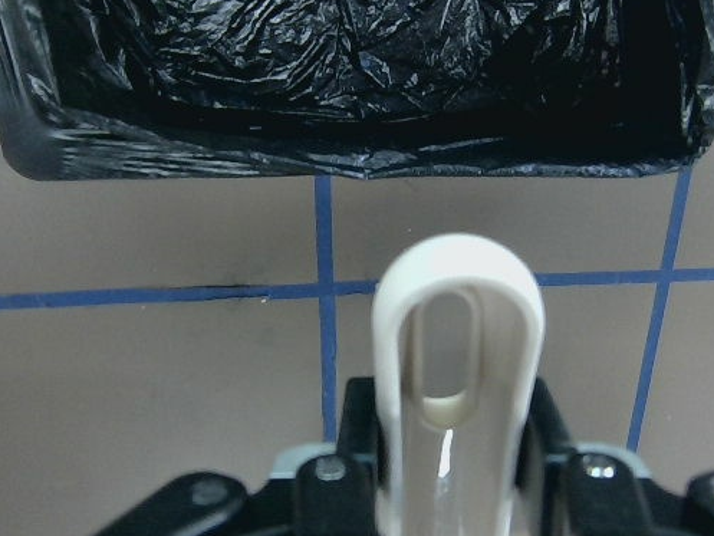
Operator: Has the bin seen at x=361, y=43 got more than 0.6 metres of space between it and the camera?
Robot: no
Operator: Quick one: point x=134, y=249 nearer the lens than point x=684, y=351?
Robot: yes
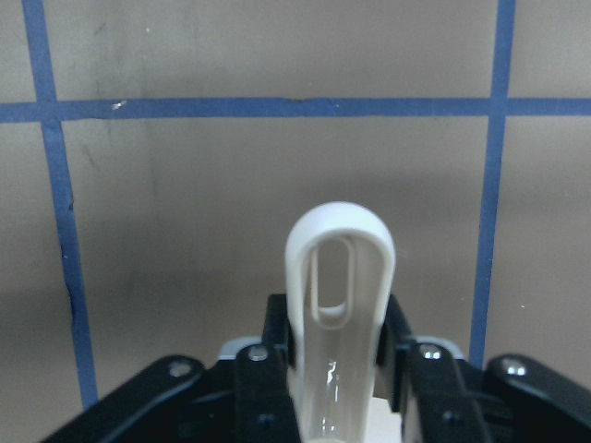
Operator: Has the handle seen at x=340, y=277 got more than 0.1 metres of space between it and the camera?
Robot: yes
